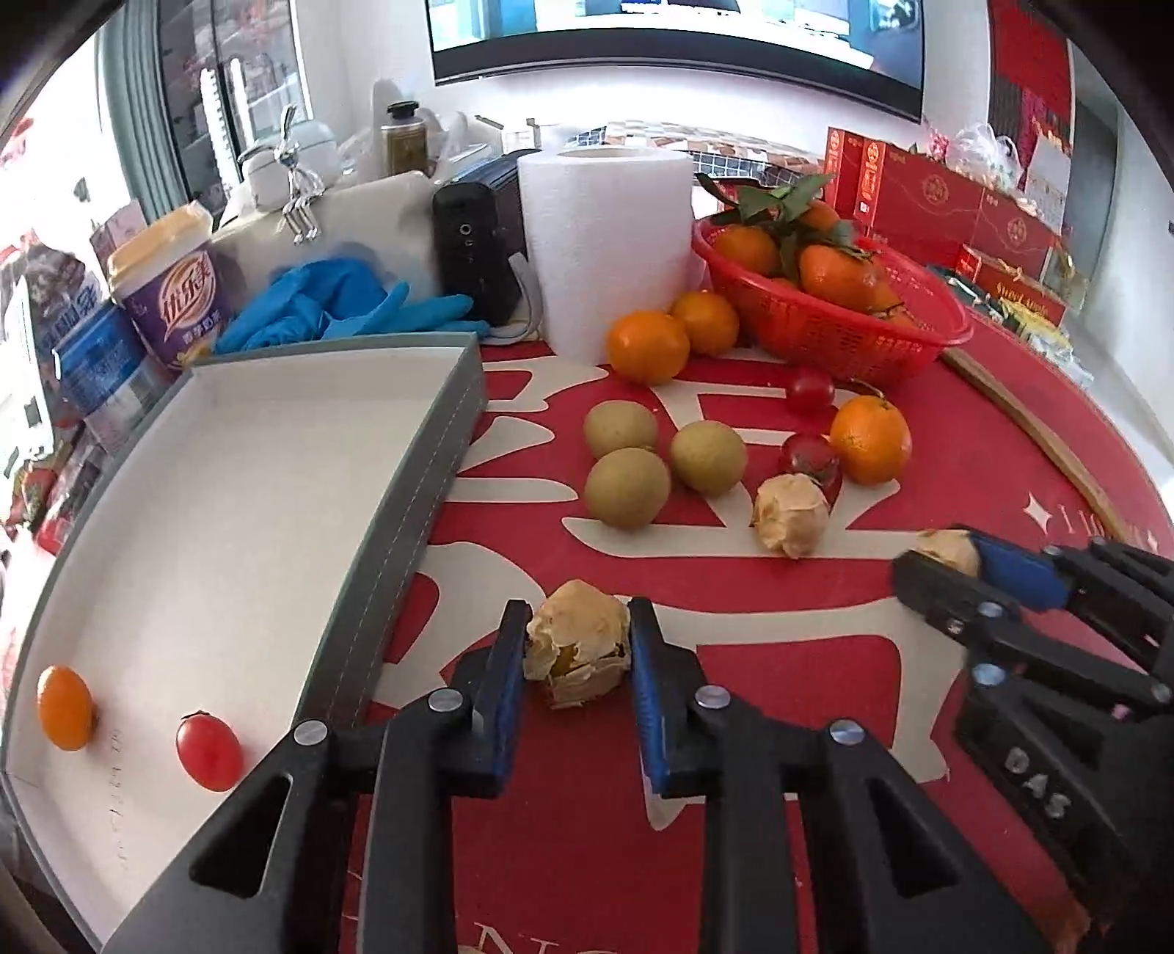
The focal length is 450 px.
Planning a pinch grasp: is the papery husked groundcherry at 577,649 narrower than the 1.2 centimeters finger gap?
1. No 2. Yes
1.
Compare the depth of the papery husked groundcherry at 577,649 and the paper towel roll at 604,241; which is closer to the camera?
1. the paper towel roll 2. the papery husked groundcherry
2.
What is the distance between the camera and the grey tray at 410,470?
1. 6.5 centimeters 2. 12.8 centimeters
2.
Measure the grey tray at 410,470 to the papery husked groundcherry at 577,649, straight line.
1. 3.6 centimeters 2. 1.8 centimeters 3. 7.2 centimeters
3.
